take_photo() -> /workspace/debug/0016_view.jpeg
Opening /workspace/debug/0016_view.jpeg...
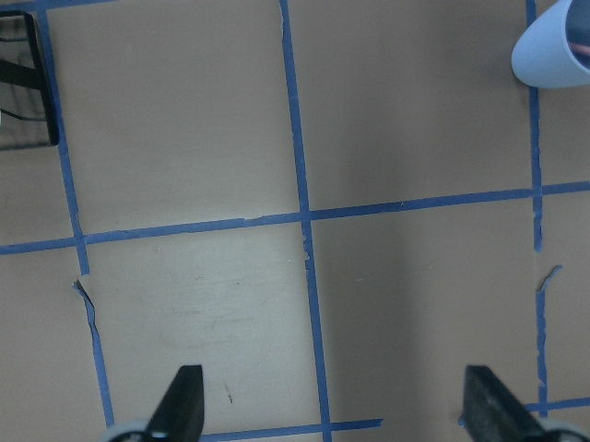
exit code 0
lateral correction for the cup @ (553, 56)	right
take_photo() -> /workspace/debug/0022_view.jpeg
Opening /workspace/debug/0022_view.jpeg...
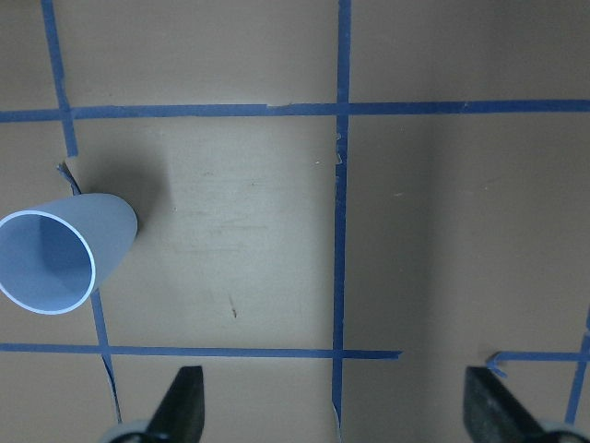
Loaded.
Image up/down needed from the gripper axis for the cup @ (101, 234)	up
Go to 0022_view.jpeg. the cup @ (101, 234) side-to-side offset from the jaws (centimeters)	left by 16.0
